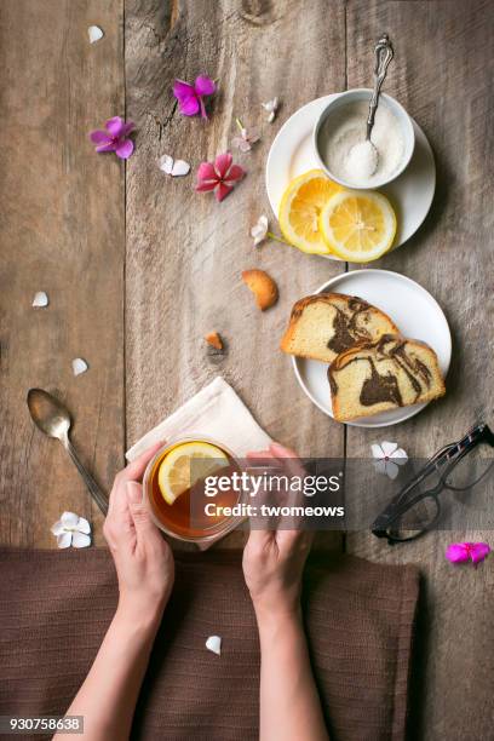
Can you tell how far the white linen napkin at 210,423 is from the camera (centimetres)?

103.8 centimetres

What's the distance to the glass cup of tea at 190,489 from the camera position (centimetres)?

98.1 centimetres

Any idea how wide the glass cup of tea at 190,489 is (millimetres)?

86 millimetres

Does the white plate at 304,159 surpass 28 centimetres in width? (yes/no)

no

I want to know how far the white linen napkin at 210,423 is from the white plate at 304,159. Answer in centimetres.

25.4 centimetres

